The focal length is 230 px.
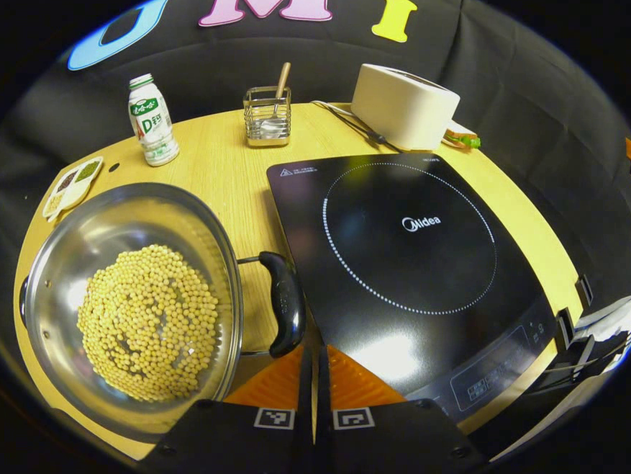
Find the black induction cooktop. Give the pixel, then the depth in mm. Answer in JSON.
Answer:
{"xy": [409, 261], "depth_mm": 187}

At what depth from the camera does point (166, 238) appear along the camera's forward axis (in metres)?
0.209

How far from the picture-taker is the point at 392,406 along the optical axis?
5.9 centimetres

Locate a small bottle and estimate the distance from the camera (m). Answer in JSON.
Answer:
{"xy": [152, 121], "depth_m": 0.249}

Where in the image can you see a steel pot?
(70,269)

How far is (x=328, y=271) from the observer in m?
0.178

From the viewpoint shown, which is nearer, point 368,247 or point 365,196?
point 368,247

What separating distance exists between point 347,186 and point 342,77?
1.839ft

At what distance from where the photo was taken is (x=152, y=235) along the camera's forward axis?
20.9cm

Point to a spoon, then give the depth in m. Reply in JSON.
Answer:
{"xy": [283, 81], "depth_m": 0.326}

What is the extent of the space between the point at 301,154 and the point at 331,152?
0.173 feet

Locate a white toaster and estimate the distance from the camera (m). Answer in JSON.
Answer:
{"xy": [406, 106], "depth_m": 0.304}

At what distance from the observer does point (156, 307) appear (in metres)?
0.175

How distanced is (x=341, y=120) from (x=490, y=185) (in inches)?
14.10

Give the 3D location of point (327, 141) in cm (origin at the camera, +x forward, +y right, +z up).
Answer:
(39.2, 2.3, 20.0)

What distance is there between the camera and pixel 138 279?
0.187 m

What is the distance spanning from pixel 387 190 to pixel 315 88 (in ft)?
1.824

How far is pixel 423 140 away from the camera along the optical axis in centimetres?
34.2

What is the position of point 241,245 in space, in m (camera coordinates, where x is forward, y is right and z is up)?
(0.244, -0.082, -0.010)

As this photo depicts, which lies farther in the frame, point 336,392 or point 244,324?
point 244,324

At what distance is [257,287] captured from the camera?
21.4cm

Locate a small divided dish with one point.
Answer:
[70,186]

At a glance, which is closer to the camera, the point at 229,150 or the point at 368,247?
the point at 368,247
